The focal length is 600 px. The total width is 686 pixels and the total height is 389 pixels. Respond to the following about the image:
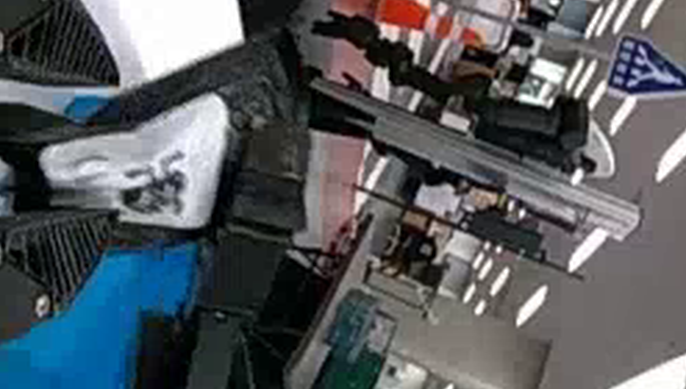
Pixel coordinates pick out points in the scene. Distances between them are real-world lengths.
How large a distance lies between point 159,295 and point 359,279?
89.57 inches

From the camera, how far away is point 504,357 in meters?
6.56

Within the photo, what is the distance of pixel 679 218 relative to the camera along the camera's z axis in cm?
493.7

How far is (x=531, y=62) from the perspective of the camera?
9972mm

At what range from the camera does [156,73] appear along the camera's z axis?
0.53m

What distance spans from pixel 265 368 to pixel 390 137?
1411 mm

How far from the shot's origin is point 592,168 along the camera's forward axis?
79.20 inches

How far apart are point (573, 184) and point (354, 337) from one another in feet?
3.78

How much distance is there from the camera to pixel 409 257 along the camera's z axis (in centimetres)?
908.4

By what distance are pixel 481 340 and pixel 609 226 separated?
199.74 inches

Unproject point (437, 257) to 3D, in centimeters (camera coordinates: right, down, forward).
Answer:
(138.3, 91.2, 911.2)

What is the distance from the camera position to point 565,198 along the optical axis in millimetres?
1902

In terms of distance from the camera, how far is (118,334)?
0.58 m

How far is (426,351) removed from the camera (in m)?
6.74

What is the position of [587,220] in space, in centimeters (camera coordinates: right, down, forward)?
(75.2, 7.8, 191.2)

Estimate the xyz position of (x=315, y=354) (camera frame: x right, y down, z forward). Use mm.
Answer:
(-119, 656, 2536)
